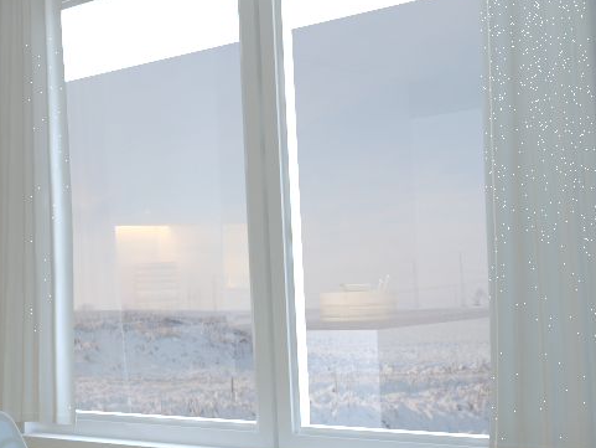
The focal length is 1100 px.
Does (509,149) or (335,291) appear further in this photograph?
(335,291)

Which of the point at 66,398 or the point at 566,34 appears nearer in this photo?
the point at 566,34

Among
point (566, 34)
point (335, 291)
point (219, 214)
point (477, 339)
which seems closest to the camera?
point (566, 34)

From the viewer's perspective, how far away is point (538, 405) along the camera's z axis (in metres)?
3.14

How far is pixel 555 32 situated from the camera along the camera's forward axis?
3.15 m

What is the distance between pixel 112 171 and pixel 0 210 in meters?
0.56

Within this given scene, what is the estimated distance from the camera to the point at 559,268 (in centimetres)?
312

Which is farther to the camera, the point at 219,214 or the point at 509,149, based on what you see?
the point at 219,214

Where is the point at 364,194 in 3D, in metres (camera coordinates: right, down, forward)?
(0.23, -0.10, 3.76)

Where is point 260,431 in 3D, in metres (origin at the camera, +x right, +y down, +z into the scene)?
(-0.14, 0.75, 3.99)

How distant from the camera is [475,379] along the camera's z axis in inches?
137

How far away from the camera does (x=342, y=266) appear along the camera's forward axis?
3.81 m

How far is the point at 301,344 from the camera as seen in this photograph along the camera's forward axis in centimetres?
392

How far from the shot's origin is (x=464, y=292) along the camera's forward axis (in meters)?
3.52

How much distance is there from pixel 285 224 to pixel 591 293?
1.26 m

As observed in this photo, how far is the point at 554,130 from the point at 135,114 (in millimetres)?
1928

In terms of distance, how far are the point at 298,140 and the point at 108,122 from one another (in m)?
1.02

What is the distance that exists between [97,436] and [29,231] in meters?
0.90

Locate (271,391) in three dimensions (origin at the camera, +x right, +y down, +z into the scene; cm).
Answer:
(-10, 60, 397)

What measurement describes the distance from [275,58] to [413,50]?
0.57 metres

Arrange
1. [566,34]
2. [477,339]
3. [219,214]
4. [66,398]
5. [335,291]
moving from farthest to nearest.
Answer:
[66,398]
[219,214]
[335,291]
[477,339]
[566,34]

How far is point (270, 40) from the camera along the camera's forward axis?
3.98 meters

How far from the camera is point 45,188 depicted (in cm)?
458
